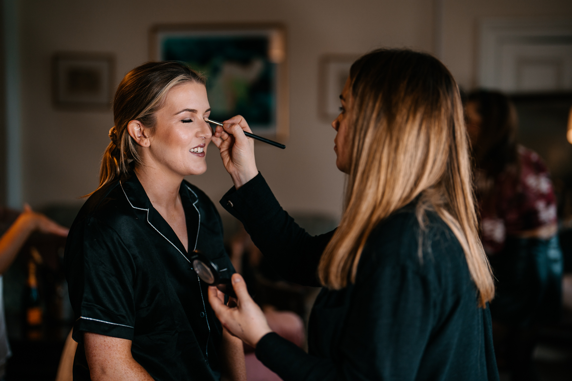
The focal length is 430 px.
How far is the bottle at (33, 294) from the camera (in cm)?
240.8
